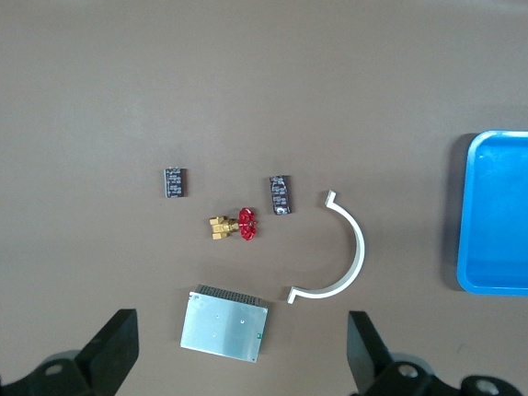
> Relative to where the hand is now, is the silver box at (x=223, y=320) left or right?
left
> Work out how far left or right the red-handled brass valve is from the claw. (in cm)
6.0 centimeters left
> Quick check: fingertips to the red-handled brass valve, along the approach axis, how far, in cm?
around 41.2 centimeters
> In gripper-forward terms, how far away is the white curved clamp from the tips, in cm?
around 41.0 centimeters
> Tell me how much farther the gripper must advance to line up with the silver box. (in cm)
around 40.0 centimeters
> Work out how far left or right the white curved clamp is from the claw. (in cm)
13.7 centimeters right
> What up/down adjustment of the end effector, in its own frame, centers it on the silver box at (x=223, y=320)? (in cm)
17.7 centimeters down
